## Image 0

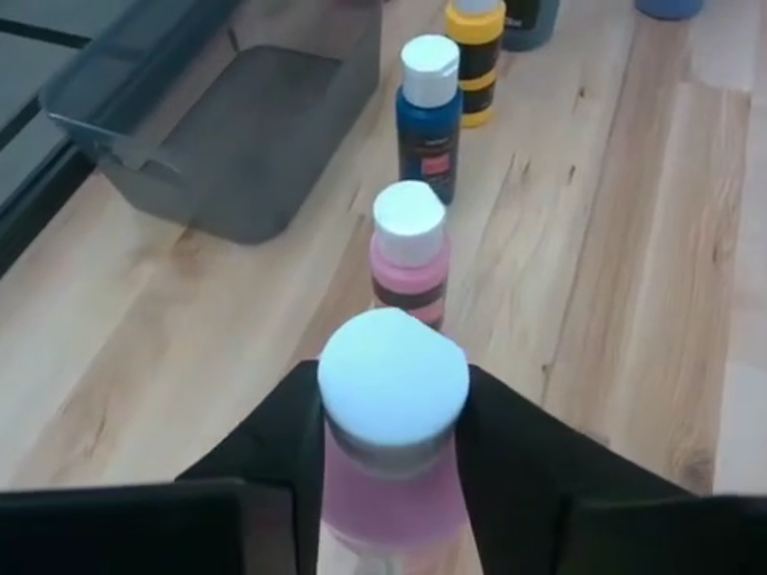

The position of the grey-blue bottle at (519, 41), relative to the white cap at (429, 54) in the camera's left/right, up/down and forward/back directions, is 85 mm right, 75 mm up and 141 mm forward.
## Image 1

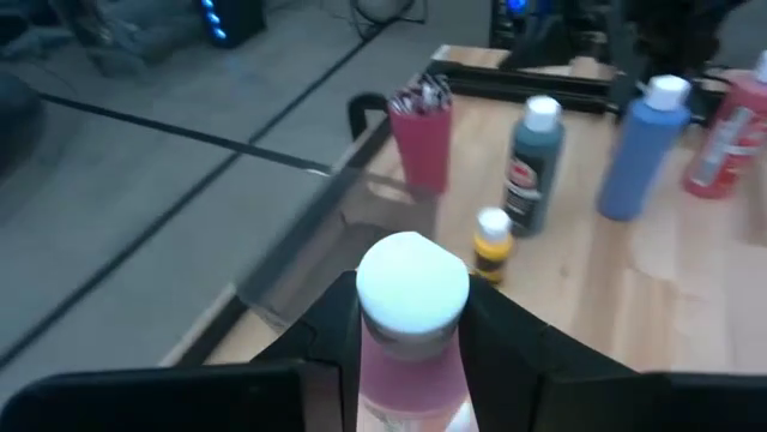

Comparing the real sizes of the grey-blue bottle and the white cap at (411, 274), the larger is the grey-blue bottle.
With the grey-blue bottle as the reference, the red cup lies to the left in the picture.
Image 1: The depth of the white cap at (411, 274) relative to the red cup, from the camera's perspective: closer.
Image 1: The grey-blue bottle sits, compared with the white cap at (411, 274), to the right in the photo.
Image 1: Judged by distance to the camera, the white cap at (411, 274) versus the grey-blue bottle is closer.
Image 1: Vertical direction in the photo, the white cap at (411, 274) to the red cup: up.
